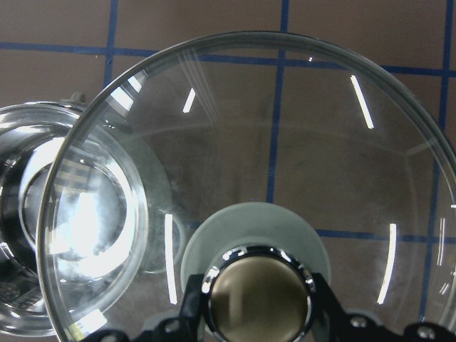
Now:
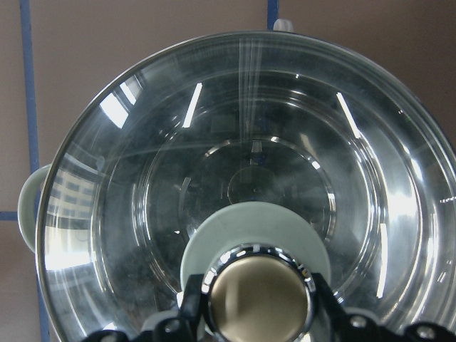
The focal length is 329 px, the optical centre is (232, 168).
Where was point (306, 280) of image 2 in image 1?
moved
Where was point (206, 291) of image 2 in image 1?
moved
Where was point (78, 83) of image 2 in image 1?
out of view
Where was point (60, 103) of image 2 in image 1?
out of view
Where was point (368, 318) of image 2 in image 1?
on the gripper
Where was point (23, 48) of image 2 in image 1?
out of view
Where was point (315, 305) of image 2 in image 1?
on the gripper
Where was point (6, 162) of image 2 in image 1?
out of view
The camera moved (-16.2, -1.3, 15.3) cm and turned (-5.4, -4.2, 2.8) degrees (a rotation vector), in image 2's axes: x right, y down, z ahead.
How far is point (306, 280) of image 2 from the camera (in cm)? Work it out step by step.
In image 1: it moved, so can't triangulate
Depth by eye ≈ 13.3 cm
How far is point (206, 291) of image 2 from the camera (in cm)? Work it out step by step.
In image 1: it moved, so can't triangulate
Depth by eye ≈ 13.7 cm
